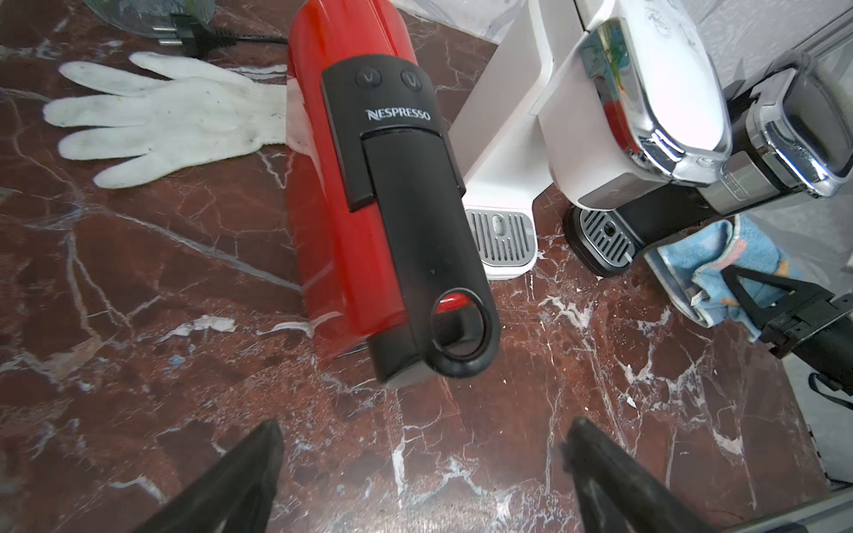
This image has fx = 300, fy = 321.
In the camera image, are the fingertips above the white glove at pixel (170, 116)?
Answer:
no
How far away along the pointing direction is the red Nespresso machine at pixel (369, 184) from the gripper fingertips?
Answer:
around 6.8 cm
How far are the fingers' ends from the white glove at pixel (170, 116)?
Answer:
around 37.4 cm
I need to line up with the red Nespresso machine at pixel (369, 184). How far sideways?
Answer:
2.4 cm left
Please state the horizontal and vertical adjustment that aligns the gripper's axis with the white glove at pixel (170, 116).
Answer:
25.2 cm left; 7.8 cm up
